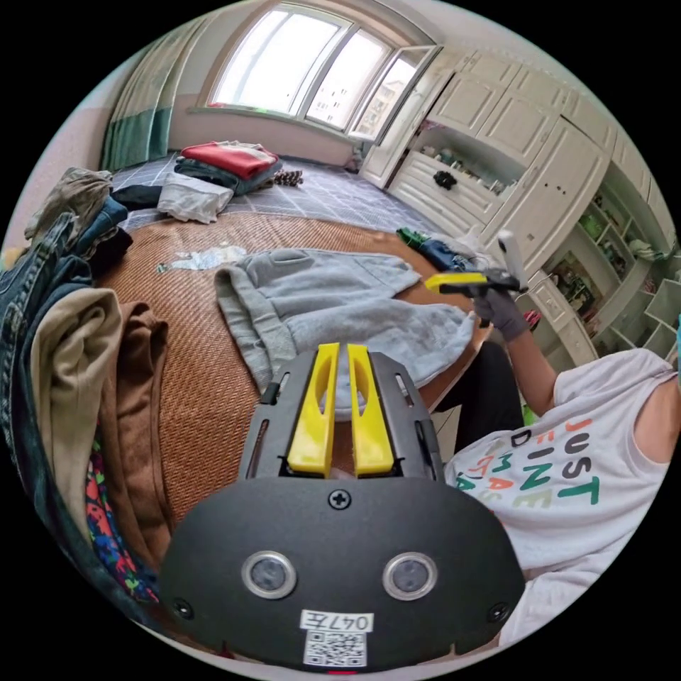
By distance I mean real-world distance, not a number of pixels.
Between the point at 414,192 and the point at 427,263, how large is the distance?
57.88 inches

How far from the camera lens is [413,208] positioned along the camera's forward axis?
1830 millimetres

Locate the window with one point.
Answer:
[312,64]

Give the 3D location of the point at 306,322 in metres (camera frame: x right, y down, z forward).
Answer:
(-0.060, -0.039, 0.330)

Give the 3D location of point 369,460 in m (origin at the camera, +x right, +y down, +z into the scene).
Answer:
(0.010, 0.041, 0.064)

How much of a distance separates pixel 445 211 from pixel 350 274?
189.1cm

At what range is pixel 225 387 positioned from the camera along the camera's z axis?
9.57 inches

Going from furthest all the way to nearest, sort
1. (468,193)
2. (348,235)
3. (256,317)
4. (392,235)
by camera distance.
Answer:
(468,193) → (392,235) → (348,235) → (256,317)

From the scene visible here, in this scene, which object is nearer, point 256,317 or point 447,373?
point 256,317

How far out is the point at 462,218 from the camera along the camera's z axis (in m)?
1.51

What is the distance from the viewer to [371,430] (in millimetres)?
74

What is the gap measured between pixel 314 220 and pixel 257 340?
69.5 centimetres

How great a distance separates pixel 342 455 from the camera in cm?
26.7

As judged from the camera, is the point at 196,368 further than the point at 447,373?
No

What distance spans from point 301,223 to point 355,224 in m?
0.38

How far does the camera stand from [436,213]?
65.97 inches

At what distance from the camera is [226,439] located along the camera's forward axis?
0.21 metres

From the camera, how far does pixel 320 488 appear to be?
0.161ft
